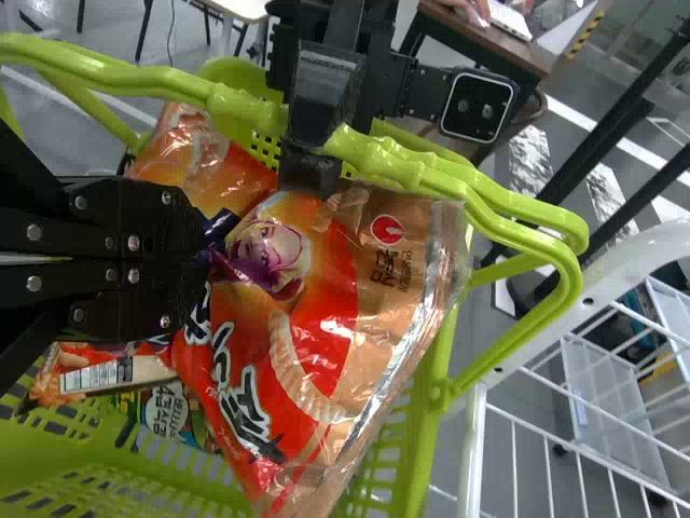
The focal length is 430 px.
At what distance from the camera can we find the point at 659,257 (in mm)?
192

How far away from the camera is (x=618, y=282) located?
20.8cm

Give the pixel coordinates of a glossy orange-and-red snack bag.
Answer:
[323, 313]

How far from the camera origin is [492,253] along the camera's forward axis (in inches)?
80.45

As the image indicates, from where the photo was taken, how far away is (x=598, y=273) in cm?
21.1

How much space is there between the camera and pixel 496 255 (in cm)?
204.3

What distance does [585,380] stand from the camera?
65.82 inches
